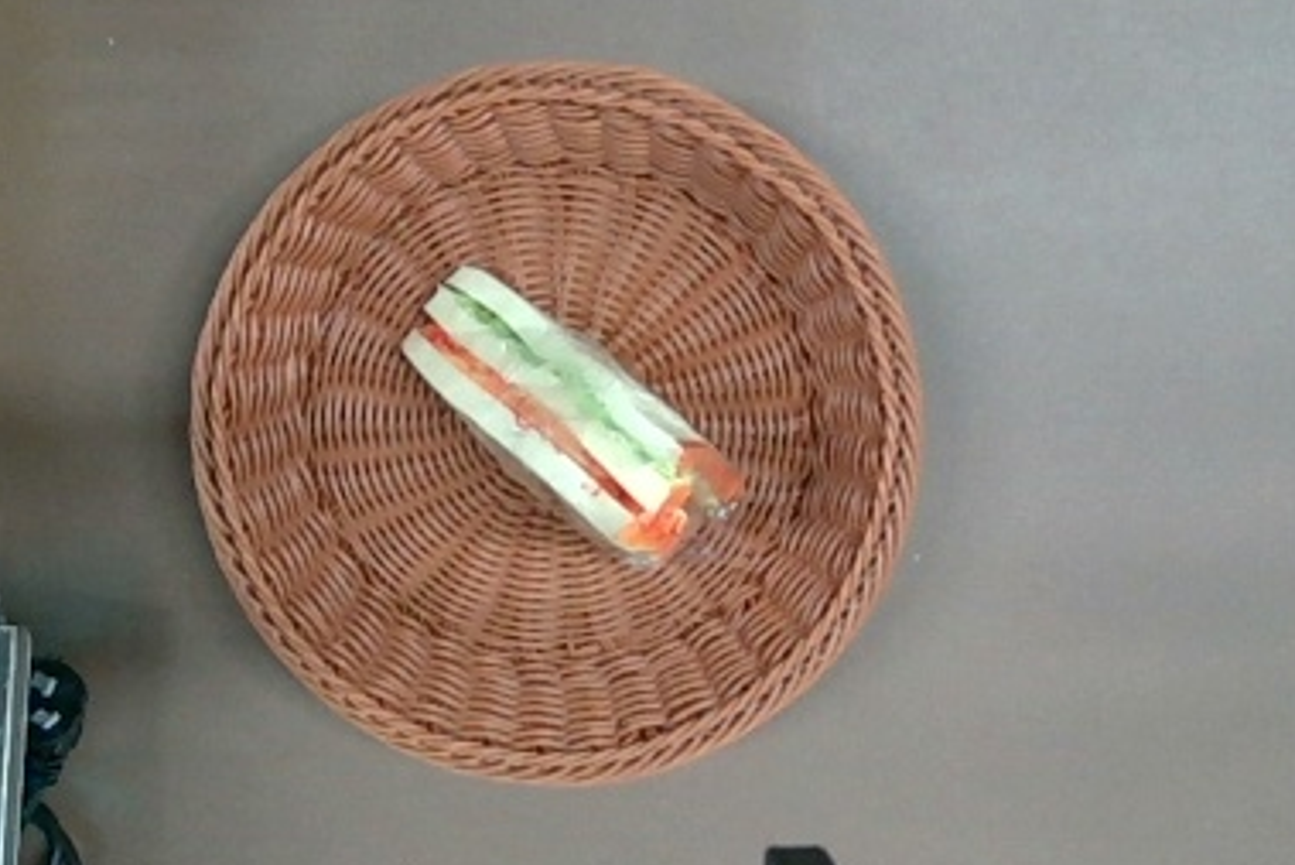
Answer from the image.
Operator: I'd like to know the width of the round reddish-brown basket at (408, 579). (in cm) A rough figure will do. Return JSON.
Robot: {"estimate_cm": 29}
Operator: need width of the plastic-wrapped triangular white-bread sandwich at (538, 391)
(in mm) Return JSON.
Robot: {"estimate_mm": 51}
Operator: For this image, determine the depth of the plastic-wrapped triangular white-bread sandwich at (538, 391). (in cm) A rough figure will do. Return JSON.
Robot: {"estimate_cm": 50}
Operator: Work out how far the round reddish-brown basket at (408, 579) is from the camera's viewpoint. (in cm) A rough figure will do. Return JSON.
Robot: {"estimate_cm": 59}
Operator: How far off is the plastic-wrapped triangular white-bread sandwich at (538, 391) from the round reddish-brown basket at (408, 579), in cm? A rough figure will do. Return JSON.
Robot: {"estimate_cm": 14}
